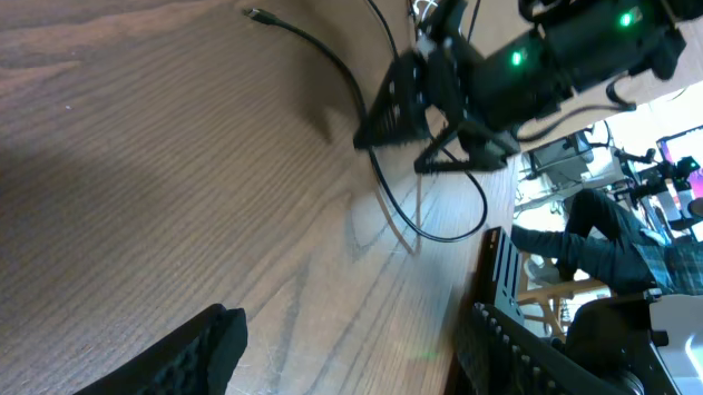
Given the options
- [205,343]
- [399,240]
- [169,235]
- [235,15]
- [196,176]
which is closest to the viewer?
[205,343]

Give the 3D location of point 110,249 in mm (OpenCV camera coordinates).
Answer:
(-122, 27, 183)

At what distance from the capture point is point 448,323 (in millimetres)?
379

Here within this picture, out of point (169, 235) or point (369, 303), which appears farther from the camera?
point (369, 303)

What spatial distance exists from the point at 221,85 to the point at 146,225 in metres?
0.119

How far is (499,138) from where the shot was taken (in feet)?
0.872

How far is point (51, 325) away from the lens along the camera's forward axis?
15.8 cm

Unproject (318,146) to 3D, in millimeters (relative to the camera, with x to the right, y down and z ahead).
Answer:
(-29, -45, 319)

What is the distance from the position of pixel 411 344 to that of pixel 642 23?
28.2 cm

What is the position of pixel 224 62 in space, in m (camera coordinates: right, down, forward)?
(-0.096, -0.102, 0.273)

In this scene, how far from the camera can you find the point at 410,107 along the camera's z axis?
25.8cm

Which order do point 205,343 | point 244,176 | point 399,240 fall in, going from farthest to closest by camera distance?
1. point 399,240
2. point 244,176
3. point 205,343

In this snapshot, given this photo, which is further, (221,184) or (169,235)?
(221,184)

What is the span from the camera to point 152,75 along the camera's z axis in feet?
0.748

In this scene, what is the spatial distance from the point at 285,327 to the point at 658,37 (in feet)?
0.912

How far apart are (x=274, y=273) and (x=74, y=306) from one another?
0.111 m

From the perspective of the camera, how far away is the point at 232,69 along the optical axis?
276 mm

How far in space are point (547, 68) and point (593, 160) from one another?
12.578 ft

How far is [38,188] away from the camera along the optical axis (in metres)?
0.170

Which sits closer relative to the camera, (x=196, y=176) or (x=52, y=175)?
(x=52, y=175)

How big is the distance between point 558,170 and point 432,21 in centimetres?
373.9

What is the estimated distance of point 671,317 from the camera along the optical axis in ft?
0.860

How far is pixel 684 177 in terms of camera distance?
2.104m
